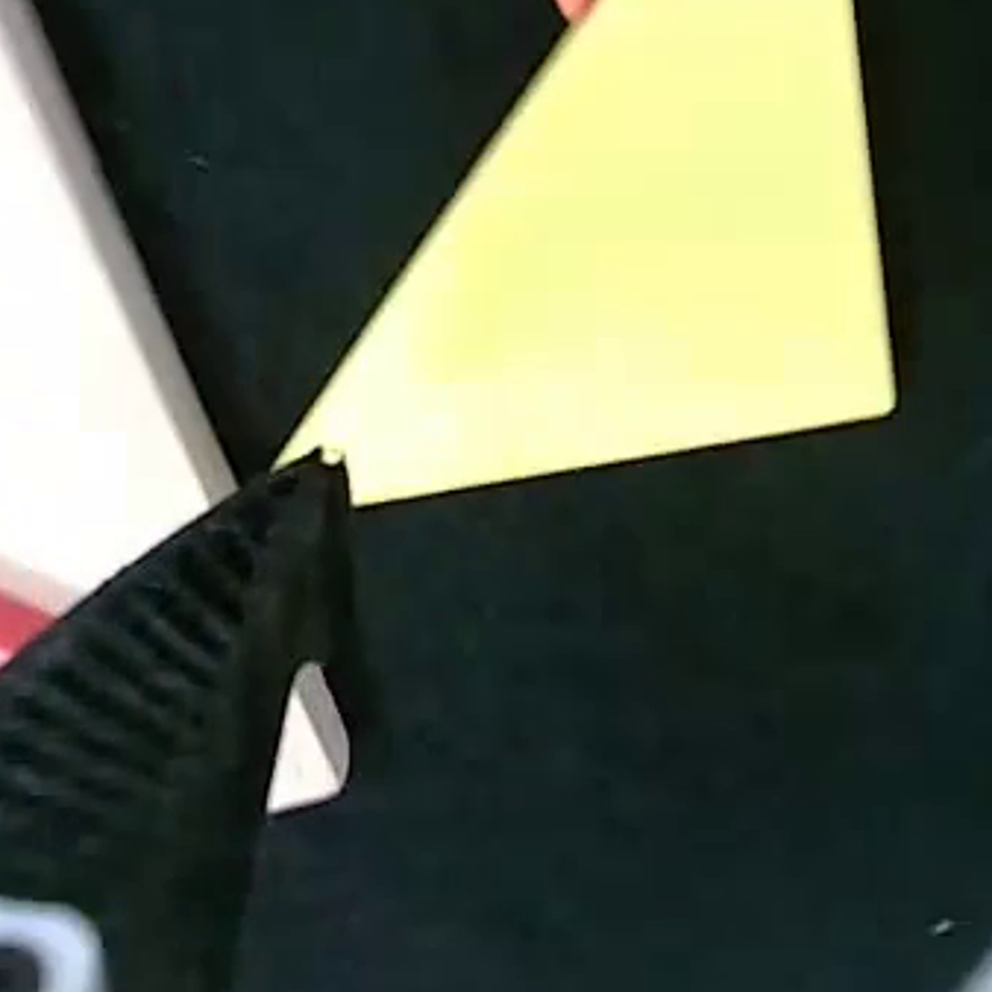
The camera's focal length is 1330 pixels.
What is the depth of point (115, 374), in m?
0.145
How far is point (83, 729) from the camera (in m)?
0.093
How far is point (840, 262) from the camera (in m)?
0.136
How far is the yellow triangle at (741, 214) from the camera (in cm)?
13.8
